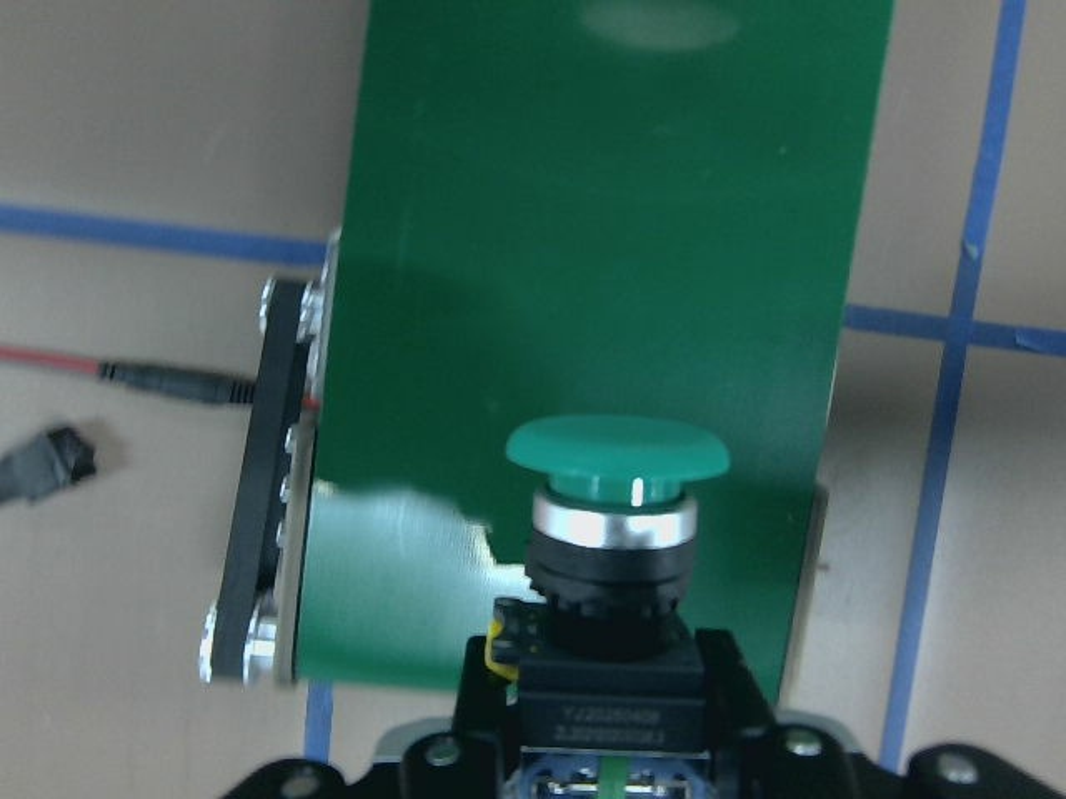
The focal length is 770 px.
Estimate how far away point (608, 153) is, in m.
0.220
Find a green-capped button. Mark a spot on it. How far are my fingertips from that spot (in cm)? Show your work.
Where the fingertips would meet: at (597, 679), depth ≈ 16.0 cm
Green-capped button: at (635, 461), depth ≈ 13.9 cm
Forward = object depth - fingertip depth = 13.9 - 16.0 = -2.1 cm
Right of the fingertips ≈ 0.5 cm
Down from the fingertips ≈ -4.7 cm
Distance = sqrt(forward^2 + right^2 + down^2) = sqrt((-2.1)^2 + 0.5^2 + (-4.7)^2) = 5.2 cm
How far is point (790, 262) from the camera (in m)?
0.226
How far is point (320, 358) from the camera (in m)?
0.222
